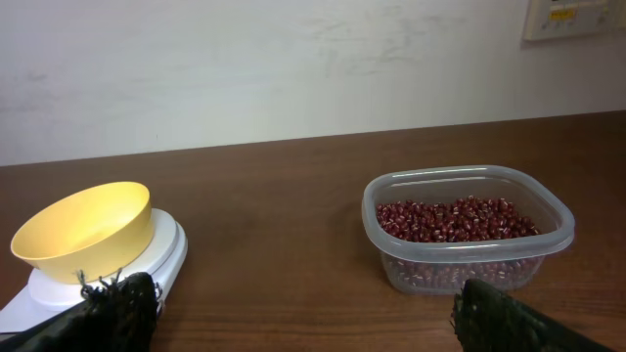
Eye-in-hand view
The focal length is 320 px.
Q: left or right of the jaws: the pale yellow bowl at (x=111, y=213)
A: Left
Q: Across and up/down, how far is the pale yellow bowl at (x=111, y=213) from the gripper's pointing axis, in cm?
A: Left 23.0 cm, down 12.0 cm
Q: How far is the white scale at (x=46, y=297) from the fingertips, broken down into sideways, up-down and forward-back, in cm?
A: Left 24.2 cm, down 15.0 cm, forward 14.2 cm
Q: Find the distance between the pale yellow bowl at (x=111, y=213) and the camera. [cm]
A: Roughly 36.3 cm
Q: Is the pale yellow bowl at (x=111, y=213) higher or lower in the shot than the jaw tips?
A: Higher
